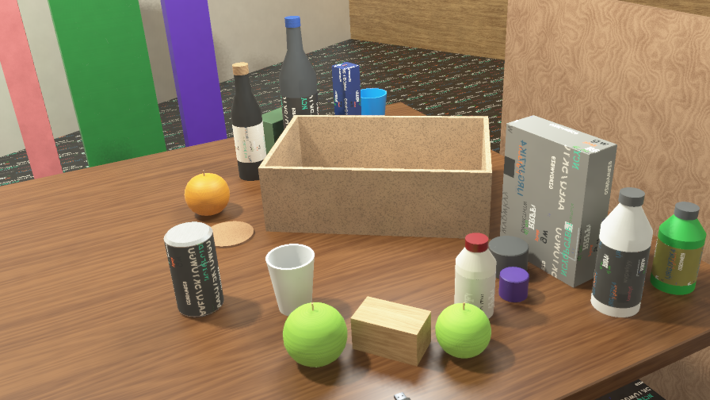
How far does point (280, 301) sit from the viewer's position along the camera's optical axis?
92.2 cm

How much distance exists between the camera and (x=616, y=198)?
5.269 feet

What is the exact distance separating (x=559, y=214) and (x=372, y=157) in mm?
479

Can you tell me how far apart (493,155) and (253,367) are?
764mm

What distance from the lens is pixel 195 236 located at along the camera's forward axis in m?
0.90

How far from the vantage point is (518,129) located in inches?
37.91

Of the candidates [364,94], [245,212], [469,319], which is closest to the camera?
[469,319]

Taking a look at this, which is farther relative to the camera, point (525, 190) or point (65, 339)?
point (525, 190)

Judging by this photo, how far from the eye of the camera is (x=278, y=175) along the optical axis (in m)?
1.10

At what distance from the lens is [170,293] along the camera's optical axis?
996 millimetres

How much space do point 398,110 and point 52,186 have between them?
822 mm

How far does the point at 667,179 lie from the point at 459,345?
0.89m

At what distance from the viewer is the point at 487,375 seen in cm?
80.6

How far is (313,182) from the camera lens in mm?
1095

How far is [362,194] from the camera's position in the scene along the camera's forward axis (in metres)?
1.09

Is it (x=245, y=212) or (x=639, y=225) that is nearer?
(x=639, y=225)

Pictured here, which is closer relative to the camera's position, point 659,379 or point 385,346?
point 385,346

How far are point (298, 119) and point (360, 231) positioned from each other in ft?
1.03

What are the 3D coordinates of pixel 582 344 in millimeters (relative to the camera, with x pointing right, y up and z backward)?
(291, -184, -848)

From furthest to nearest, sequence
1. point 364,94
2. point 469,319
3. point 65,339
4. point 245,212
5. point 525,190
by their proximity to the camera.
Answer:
point 364,94 > point 245,212 > point 525,190 > point 65,339 > point 469,319

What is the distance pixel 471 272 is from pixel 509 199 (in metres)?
0.20

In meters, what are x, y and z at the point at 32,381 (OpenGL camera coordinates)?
(-0.405, -0.228, -0.834)

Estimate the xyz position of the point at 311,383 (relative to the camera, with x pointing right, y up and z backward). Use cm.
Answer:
(-5.2, -22.3, -80.7)
